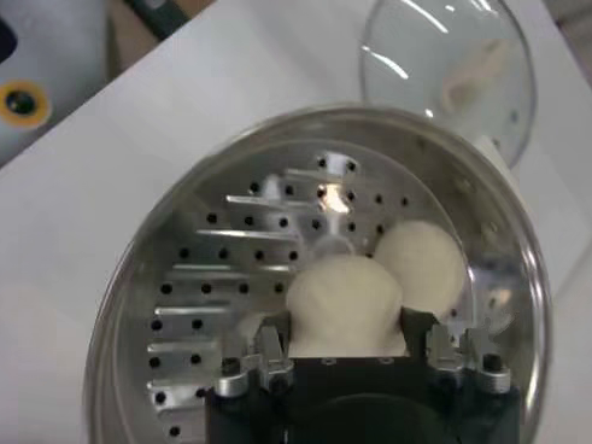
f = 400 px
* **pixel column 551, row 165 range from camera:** 0.575 m.
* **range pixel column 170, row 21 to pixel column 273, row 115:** 0.718 m.
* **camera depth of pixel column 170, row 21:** 0.986 m.
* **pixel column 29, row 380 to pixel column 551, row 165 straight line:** 0.695 m.
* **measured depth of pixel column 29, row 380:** 0.361 m.
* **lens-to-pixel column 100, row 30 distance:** 0.895 m.
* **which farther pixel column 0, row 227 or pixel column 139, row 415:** Pixel column 0, row 227.
